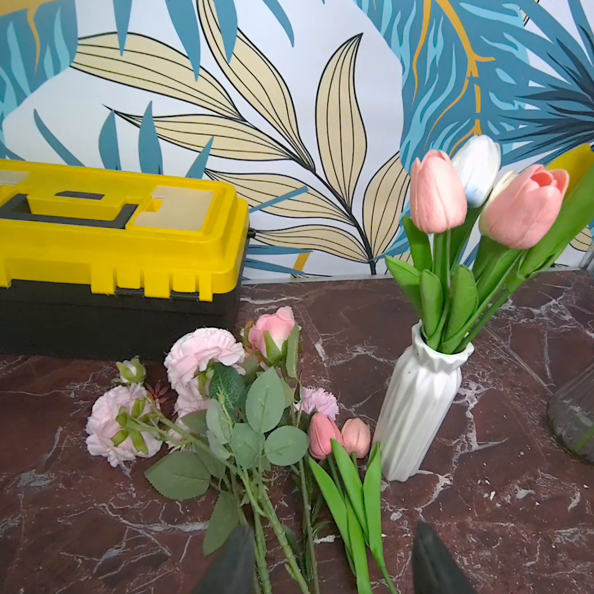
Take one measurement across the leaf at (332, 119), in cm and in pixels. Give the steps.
Real span ≈ 7.1 cm
Opposite edges: (315, 120), (362, 118)
Span in the image = √((362 − 315)² + (120 − 118)²) = 47 px
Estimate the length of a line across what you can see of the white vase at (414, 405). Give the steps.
Real span ≈ 5.6 cm
Opposite edges: (386, 395), (444, 417)
Span in the image = √((444 − 386)² + (417 − 395)²) = 62 px
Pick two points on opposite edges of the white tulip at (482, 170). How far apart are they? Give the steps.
Real span ≈ 3.6 cm
Opposite edges: (470, 138), (490, 192)
Span in the image = √((490 − 470)² + (192 − 138)²) = 58 px
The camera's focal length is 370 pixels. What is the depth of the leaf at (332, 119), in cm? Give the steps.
Distance from the camera = focal length × real span ÷ span in the image = 370 × 7.1 ÷ 47 = 55.9 cm
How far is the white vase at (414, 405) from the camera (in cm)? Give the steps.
Distance from the camera = focal length × real span ÷ span in the image = 370 × 5.6 ÷ 62 = 33.4 cm
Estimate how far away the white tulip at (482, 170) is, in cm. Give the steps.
Distance from the camera = focal length × real span ÷ span in the image = 370 × 3.6 ÷ 58 = 23.0 cm
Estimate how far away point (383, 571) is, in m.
0.34
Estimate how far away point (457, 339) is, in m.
0.30
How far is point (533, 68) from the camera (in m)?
0.59
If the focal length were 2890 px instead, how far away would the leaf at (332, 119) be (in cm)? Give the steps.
Distance from the camera = focal length × real span ÷ span in the image = 2890 × 7.1 ÷ 47 = 436.6 cm
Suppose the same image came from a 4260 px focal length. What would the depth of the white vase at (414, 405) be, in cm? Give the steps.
Distance from the camera = focal length × real span ÷ span in the image = 4260 × 5.6 ÷ 62 = 384.8 cm
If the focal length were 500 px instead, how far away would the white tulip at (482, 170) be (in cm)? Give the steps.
Distance from the camera = focal length × real span ÷ span in the image = 500 × 3.6 ÷ 58 = 31.0 cm
